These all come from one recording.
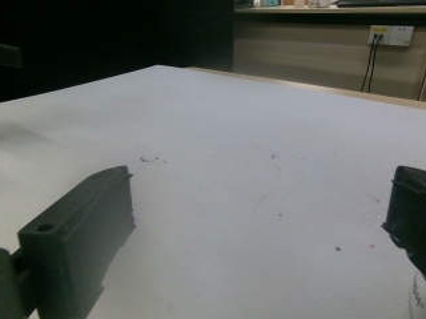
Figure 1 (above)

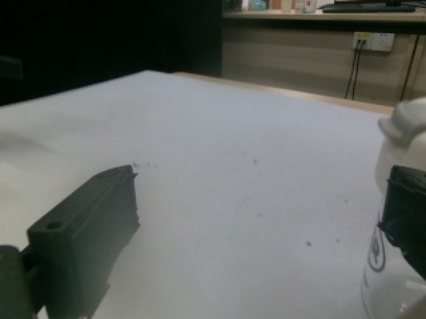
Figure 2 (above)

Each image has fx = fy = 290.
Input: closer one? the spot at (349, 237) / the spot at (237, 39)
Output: spot at (349, 237)
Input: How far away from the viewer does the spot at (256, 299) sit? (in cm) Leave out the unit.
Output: 17.1
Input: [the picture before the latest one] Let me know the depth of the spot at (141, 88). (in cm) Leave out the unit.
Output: 54.5
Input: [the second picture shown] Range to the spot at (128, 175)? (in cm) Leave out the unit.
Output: 8.5
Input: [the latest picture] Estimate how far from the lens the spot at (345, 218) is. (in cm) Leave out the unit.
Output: 22.4
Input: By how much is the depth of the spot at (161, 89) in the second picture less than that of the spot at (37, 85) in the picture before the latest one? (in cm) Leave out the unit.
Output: 23.8
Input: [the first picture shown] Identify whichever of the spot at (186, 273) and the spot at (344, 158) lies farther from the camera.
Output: spot at (344, 158)
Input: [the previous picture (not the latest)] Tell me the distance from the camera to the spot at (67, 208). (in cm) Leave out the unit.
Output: 6.8
